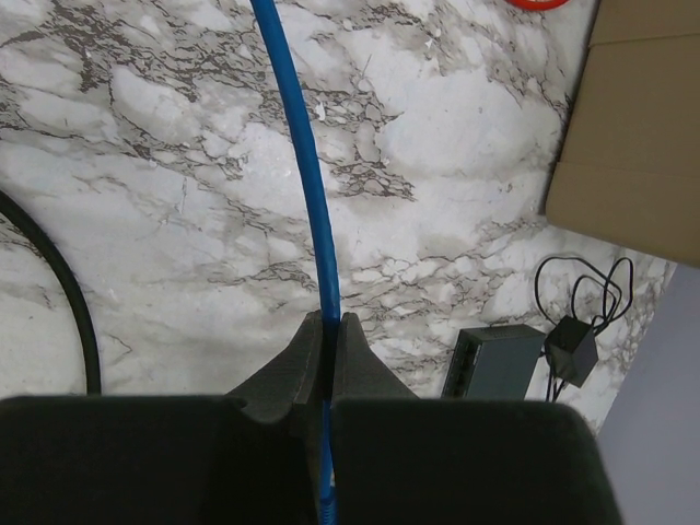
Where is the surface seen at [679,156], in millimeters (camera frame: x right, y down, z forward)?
(219, -74, 284)

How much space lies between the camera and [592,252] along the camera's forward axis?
46.4 cm

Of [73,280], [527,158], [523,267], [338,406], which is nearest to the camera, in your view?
[338,406]

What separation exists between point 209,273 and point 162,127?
7.5cm

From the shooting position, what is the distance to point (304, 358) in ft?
0.329

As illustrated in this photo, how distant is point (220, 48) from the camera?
0.196 meters

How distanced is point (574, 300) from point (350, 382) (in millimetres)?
462

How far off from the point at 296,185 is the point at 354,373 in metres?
0.166

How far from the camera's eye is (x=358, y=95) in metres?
0.243

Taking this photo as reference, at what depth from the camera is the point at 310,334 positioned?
120 millimetres

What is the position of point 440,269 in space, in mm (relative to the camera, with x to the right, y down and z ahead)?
(66, 1, 330)

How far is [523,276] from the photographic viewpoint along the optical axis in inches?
15.75

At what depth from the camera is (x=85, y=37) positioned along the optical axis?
167 millimetres

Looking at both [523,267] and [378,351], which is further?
[523,267]

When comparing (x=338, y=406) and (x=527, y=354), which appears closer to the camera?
(x=338, y=406)

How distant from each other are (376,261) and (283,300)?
70 mm

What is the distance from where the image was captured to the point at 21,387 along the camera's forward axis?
0.192m
